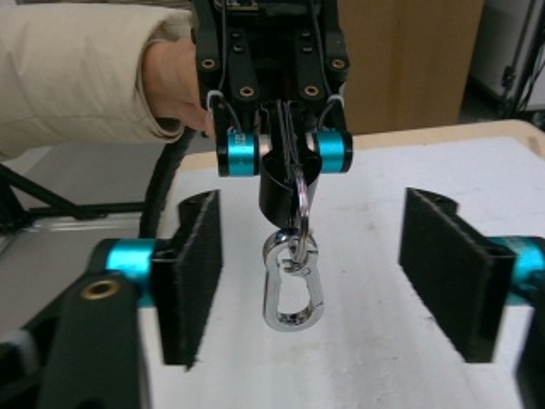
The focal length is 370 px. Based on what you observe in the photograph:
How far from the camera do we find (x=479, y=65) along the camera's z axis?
213.4 cm

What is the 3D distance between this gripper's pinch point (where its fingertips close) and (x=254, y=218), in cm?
33.4

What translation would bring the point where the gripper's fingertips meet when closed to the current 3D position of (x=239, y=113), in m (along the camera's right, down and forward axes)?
(-0.022, -0.040, 0.026)

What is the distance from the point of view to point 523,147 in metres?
0.522

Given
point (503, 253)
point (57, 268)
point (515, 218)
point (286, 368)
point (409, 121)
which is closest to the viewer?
point (503, 253)

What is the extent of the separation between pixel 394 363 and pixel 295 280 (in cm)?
11.6

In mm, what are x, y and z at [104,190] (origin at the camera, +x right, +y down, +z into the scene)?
(-823, -71, 1815)

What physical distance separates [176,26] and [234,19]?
0.413ft

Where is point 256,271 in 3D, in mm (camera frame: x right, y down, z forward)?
(-16, 68, 374)

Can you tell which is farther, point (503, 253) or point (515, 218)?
point (515, 218)

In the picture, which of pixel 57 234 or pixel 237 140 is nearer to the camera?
pixel 237 140

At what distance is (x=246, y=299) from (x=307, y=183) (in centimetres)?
24.7

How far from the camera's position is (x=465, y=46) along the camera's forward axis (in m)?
1.716

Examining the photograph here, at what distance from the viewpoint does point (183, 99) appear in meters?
0.253

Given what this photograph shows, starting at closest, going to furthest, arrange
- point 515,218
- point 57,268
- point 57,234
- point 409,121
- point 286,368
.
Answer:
point 286,368, point 515,218, point 57,268, point 57,234, point 409,121

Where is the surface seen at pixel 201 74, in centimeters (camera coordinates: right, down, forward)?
(-2.8, -5.1, 14.6)

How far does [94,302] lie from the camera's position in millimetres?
63

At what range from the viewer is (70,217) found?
5.016 ft

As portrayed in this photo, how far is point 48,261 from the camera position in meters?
1.369

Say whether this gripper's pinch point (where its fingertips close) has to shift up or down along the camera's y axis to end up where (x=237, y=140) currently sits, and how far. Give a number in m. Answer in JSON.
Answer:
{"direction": "up", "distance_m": 0.028}

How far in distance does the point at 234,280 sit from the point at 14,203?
4.792ft

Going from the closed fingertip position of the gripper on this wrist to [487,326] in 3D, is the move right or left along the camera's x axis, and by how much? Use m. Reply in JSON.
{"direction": "right", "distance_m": 0.034}

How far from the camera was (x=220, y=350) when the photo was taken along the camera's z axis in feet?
1.002

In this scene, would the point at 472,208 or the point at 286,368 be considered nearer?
the point at 286,368

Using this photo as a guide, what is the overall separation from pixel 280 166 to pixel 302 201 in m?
0.015

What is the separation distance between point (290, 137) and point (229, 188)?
390mm

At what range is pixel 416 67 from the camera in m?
1.771
